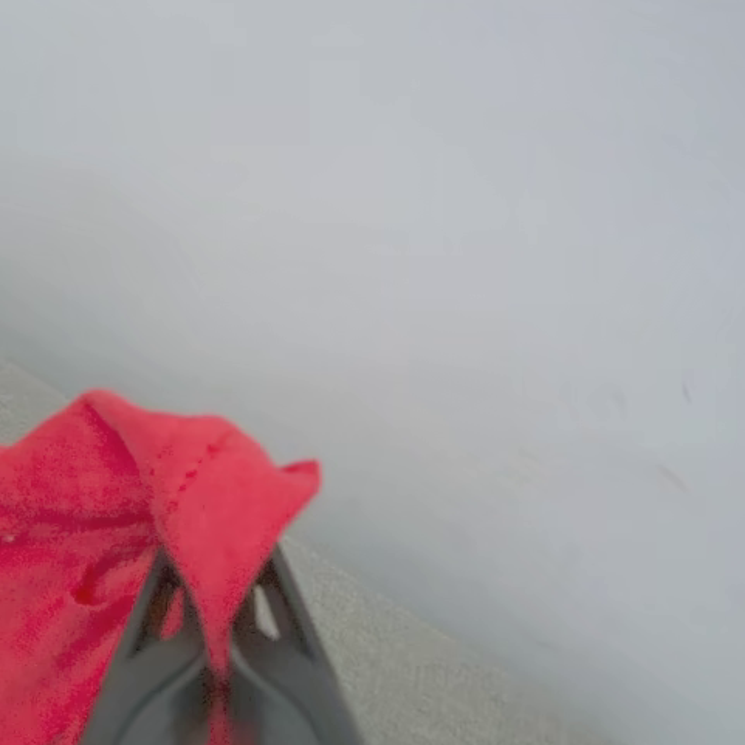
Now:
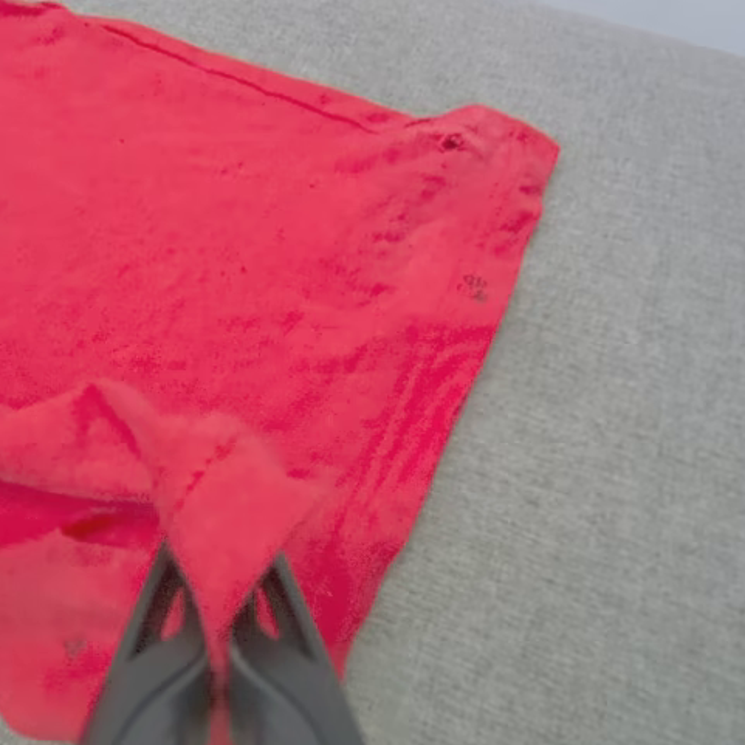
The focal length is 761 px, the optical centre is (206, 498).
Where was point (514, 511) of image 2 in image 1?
out of view
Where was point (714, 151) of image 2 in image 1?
out of view
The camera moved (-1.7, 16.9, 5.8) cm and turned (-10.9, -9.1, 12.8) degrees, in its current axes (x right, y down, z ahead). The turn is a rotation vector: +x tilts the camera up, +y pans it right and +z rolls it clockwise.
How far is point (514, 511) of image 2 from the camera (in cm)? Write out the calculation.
Same point in image 1: out of view, so can't triangulate
Estimated depth ≈ 20.3 cm
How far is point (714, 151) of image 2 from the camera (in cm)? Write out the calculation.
Same point in image 1: out of view, so can't triangulate
Estimated depth ≈ 27.3 cm
